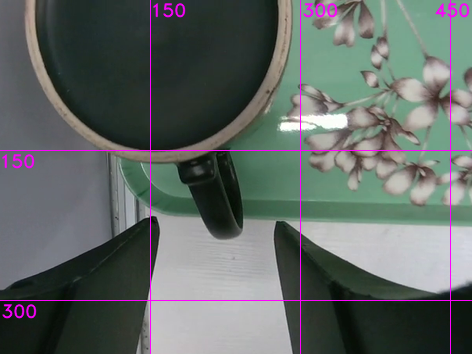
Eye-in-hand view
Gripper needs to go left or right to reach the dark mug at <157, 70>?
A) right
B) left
B
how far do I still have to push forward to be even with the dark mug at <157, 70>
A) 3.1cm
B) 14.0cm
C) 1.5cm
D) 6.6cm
A
